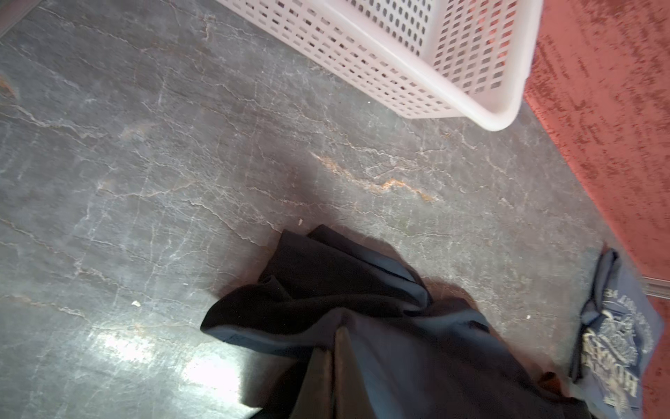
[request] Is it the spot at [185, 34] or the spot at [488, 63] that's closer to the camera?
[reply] The spot at [185, 34], by the look of it.
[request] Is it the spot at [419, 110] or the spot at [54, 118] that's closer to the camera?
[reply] The spot at [54, 118], by the look of it.
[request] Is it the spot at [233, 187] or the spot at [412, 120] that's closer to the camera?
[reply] The spot at [233, 187], by the look of it.
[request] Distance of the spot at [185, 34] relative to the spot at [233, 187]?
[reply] Close to 4.9 inches.
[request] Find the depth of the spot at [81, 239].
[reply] Depth: 6.8 inches.
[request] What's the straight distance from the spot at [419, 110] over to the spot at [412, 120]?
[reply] I get 2.1 inches.
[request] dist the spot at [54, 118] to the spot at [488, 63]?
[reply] ~14.4 inches
